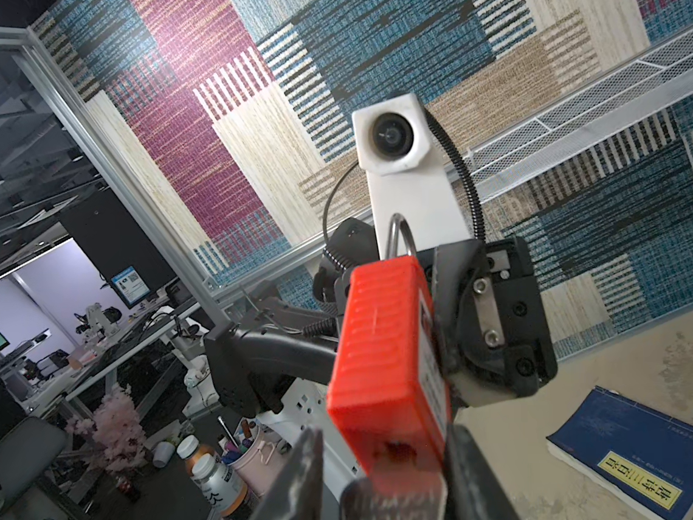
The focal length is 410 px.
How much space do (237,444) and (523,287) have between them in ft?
2.851

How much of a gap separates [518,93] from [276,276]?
0.526m

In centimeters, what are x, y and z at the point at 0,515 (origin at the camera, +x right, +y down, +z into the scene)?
(-173.9, 119.5, 238.7)

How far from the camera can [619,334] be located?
75.9 centimetres

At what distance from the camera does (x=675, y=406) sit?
1.818ft

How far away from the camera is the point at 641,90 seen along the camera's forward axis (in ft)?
1.730

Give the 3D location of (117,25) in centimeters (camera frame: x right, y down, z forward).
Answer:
(-36.3, -35.3, 66.4)

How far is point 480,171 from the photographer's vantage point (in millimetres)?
624

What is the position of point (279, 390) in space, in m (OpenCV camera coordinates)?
(-0.075, 0.140, 0.504)

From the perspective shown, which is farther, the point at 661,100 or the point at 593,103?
the point at 593,103

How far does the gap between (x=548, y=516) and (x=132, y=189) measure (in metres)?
0.813

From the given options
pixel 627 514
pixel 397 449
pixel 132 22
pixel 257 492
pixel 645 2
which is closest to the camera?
pixel 397 449

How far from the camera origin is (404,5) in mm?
592

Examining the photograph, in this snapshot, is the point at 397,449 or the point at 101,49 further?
the point at 101,49

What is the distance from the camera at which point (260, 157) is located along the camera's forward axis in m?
0.727

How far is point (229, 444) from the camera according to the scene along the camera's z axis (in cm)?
92.8

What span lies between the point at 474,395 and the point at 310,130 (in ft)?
1.961

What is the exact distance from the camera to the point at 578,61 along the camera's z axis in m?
0.585

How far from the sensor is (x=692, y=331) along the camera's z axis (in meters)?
0.621

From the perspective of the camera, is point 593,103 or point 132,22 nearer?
point 593,103

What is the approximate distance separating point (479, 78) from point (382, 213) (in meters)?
0.518

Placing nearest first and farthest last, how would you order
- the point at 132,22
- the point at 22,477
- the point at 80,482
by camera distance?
the point at 132,22 → the point at 22,477 → the point at 80,482

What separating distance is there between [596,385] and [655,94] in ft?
1.389
